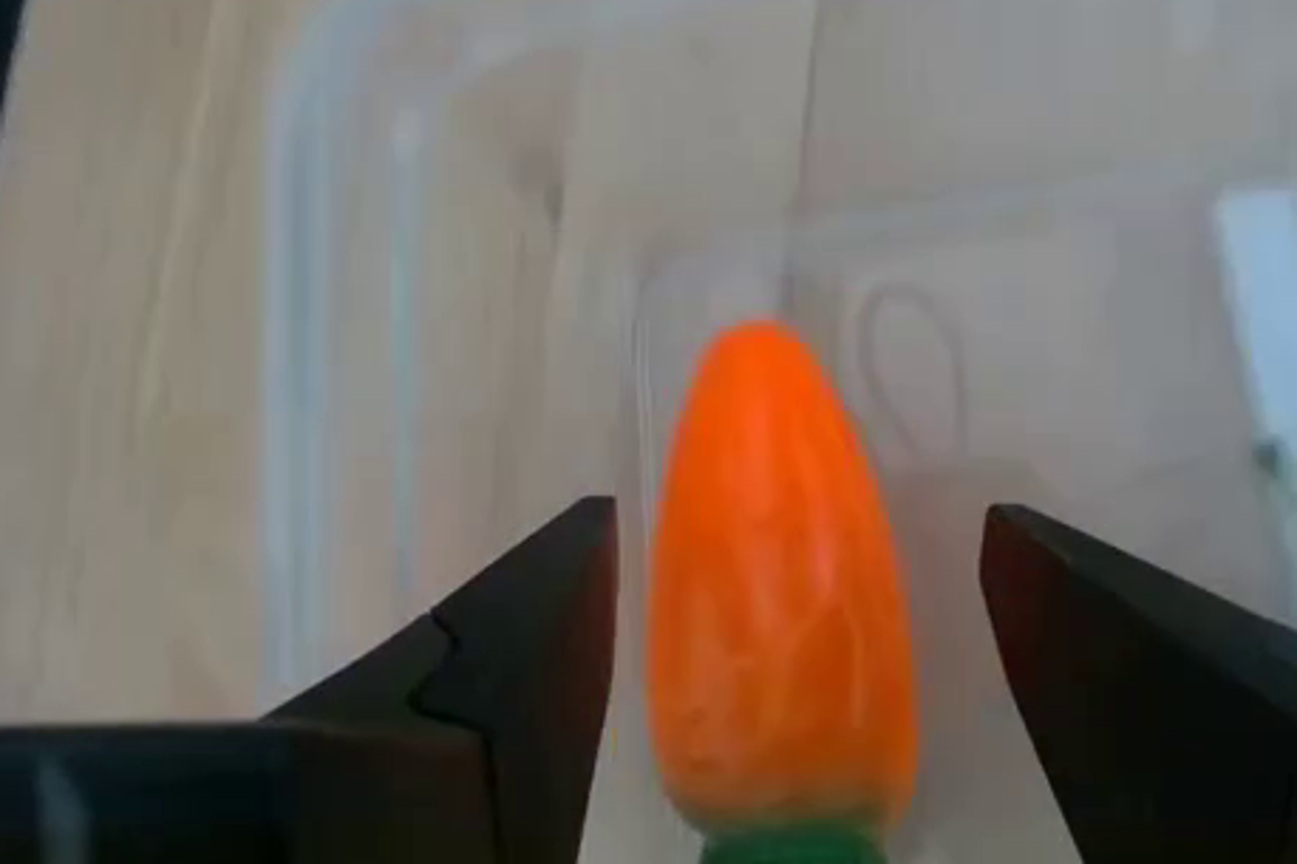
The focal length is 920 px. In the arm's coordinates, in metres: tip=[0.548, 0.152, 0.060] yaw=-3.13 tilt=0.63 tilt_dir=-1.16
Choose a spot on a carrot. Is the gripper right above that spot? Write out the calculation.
Carrot: pixel (780, 678)
Where the gripper would land: (806, 545)
Gap right in the image ≈ -0.003 m
Gap up in the image ≈ -0.016 m
Image right, in the arm's axes = (cos(yaw), sin(yaw)) = (cos(-3.13), sin(-3.13)) = (-1.000, -0.012)
Image up, in the arm's axes = (-sin(yaw), cos(yaw)) = (0.012, -1.000)
Move = gap right × image right + gap up × image up = -0.003 × (-1.000, -0.012) + (-0.016) × (0.012, -1.000) = (0.003, 0.016) m
Goal = tip + move = (0.548, 0.152) + (0.003, 0.016) = (0.551, 0.168) m
Length of the move = √(0.003² + 0.016²) = 0.016 m
Lined up (within 0.02 m)? 0.016 < 0.02, so yes
